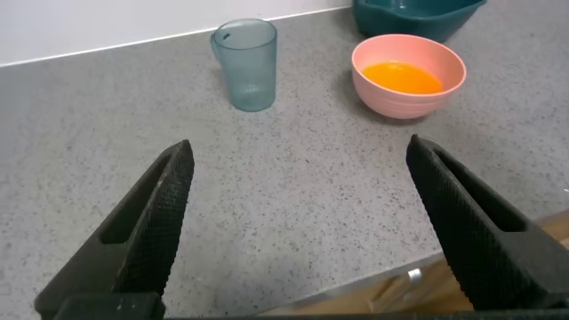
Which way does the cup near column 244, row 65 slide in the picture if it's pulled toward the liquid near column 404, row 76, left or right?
right
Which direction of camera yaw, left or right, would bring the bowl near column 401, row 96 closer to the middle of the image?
right
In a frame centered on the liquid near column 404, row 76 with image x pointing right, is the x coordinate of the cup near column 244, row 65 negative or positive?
negative
